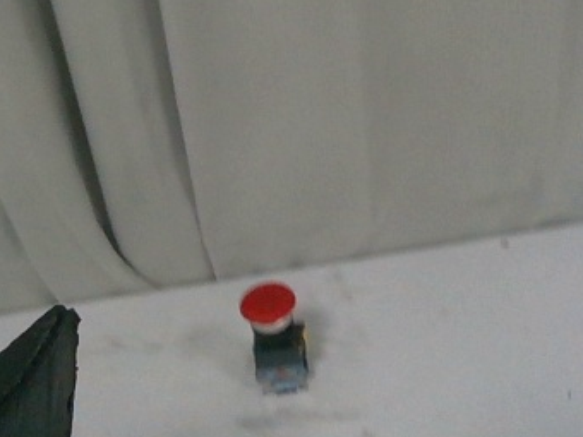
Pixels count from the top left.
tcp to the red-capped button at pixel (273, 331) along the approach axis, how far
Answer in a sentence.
The red-capped button at pixel (273, 331) lies ahead of the gripper tips, along the gripper axis, by 26.1 centimeters.
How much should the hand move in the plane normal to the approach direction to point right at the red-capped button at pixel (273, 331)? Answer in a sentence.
Aligning the claw with the red-capped button at pixel (273, 331) in the gripper's frame takes 0.8 centimeters left and 26.1 centimeters down.
